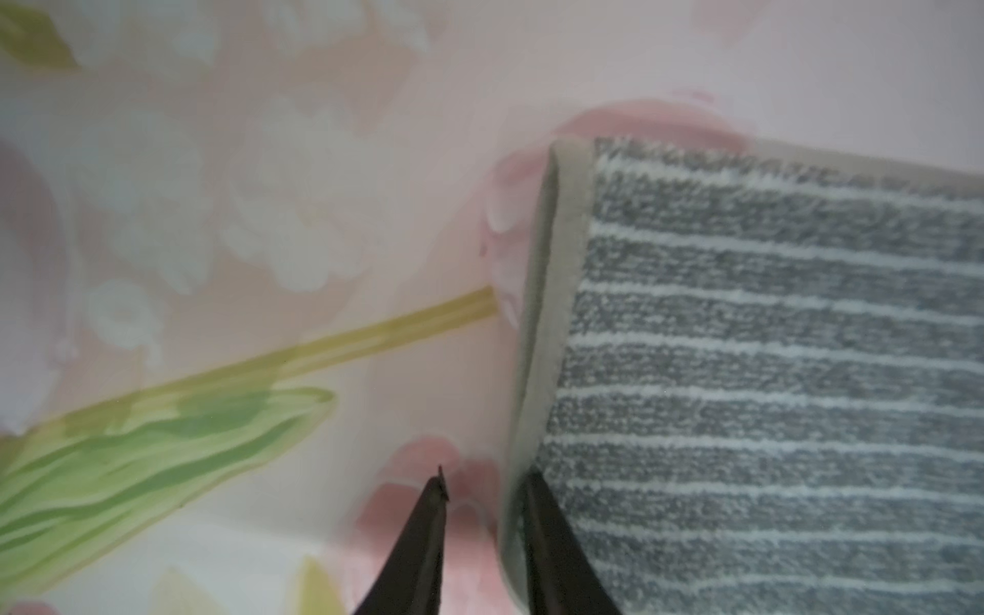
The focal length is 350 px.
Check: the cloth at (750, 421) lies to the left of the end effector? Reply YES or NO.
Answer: NO
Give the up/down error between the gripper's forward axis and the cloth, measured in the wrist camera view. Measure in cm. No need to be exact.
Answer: up by 2 cm
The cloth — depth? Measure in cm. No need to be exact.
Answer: about 9 cm
